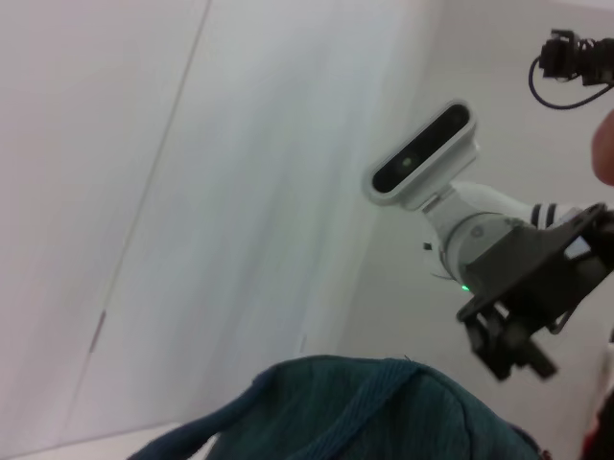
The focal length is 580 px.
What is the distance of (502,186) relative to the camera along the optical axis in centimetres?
164.0

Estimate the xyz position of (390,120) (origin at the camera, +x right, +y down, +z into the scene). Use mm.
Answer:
(237, -298, 1544)

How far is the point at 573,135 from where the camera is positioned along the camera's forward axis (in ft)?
5.29

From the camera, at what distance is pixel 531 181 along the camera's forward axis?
1624mm

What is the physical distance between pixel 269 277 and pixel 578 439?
39.92 inches

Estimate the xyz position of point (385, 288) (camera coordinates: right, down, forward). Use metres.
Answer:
(0.240, 0.160, 1.672)

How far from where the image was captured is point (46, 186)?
1.650ft

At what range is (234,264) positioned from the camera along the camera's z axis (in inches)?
34.94

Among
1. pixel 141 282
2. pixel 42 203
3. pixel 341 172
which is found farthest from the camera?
pixel 341 172

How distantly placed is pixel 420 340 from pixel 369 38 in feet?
2.77

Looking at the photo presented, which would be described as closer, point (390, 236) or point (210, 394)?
point (210, 394)

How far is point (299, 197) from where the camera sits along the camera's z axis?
1066mm

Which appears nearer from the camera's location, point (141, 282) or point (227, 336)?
point (141, 282)

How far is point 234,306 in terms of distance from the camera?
929 millimetres

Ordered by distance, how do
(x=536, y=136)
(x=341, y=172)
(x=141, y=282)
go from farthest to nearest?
(x=536, y=136), (x=341, y=172), (x=141, y=282)

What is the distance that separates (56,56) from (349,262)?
44.64 inches

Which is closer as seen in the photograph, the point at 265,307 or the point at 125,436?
the point at 125,436

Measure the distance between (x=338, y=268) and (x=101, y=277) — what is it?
2.967ft

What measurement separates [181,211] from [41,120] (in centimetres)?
24.9

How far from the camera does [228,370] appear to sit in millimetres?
978

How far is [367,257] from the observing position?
1.70m

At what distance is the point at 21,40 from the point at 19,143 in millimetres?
78

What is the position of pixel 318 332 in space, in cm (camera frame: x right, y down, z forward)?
(4.4, 24.6, 144.6)
